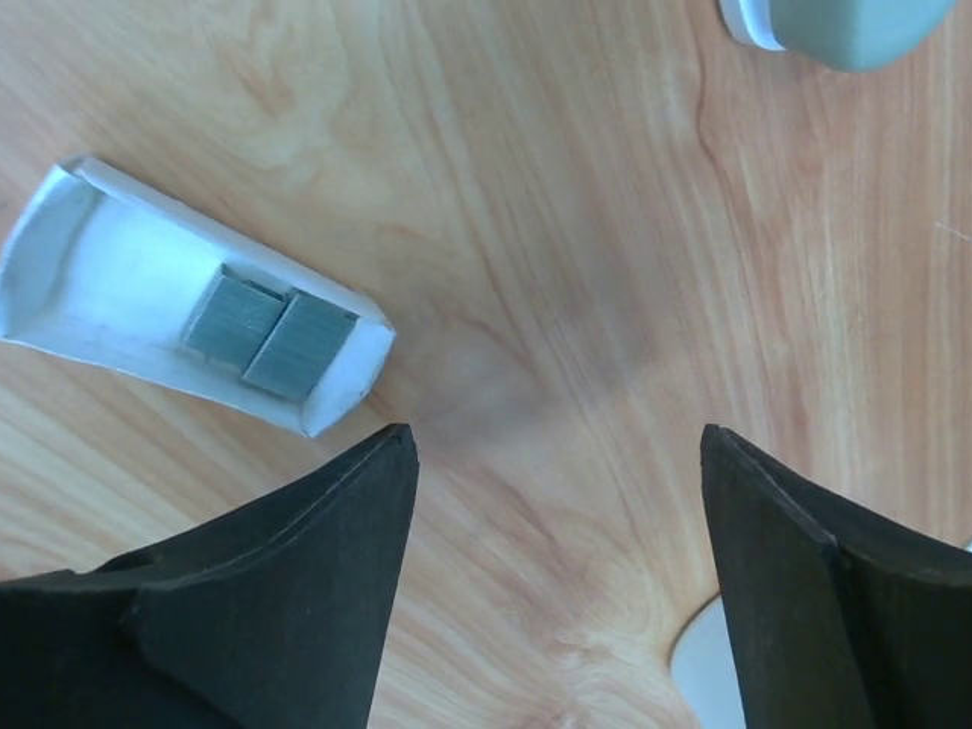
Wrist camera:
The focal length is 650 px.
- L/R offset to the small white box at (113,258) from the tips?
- Left by 0.069 m
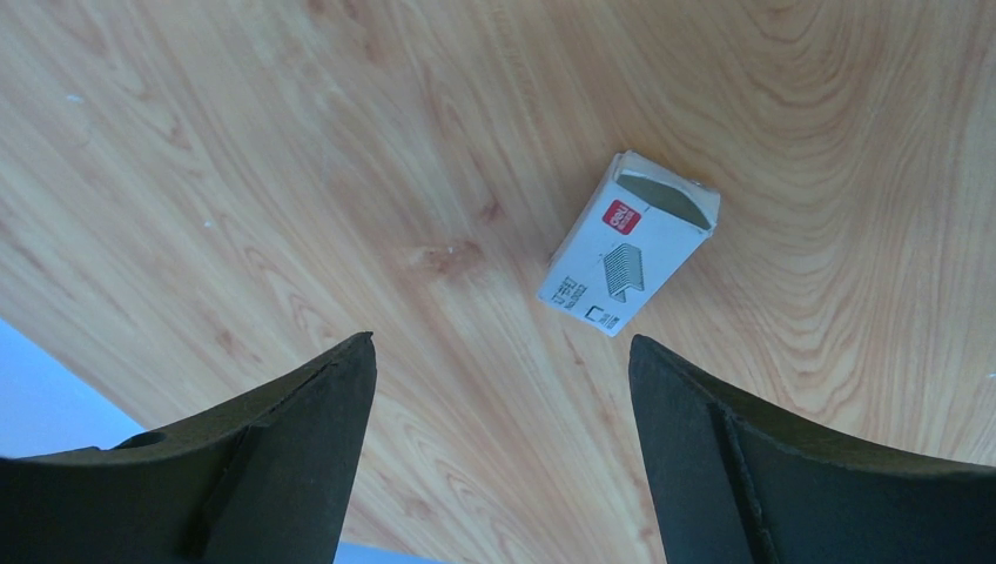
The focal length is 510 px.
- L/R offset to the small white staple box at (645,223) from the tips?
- Right by 0.038 m
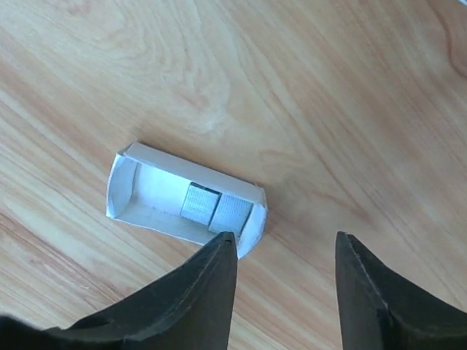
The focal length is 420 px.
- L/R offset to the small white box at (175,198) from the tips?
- Left by 0.039 m
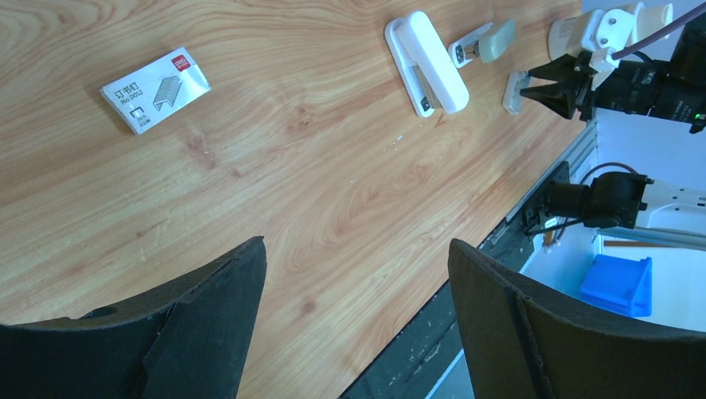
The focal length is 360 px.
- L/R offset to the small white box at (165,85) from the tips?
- Left by 0.117 m
